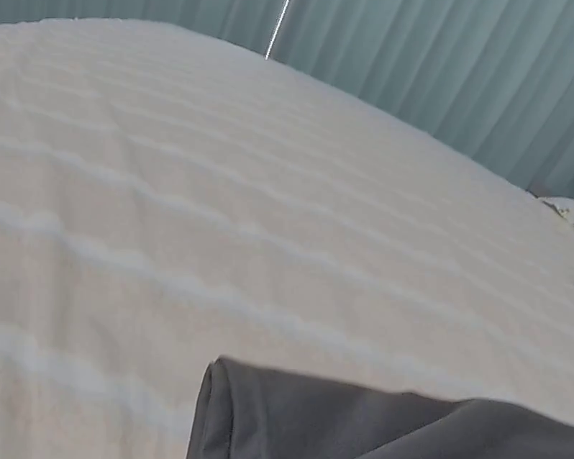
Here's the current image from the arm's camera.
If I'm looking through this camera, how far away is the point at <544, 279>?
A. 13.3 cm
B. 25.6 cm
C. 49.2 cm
C
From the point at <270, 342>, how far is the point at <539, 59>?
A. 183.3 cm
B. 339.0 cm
A
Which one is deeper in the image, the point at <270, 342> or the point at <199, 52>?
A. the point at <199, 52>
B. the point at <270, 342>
A
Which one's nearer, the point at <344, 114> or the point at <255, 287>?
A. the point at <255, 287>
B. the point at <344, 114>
A
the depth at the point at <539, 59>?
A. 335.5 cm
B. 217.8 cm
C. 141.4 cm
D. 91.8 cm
C
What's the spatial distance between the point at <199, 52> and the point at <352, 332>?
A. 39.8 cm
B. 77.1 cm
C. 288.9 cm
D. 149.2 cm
B
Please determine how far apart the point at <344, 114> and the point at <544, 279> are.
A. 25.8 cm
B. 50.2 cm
B
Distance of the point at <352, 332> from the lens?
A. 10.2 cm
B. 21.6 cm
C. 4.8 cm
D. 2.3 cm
B
